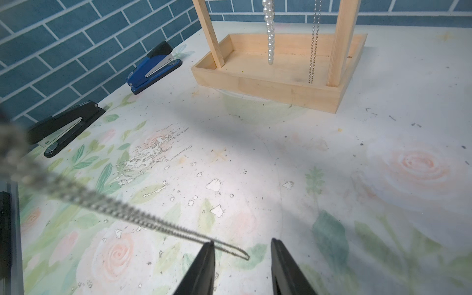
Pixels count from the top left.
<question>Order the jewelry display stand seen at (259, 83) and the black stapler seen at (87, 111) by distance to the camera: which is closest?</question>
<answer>The jewelry display stand</answer>
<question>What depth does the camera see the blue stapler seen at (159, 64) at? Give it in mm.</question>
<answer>Around 458 mm</answer>
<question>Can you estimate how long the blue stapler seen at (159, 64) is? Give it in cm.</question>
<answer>Around 14.0 cm</answer>
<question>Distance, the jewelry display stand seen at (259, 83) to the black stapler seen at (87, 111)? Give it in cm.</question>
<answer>Around 43.3 cm</answer>
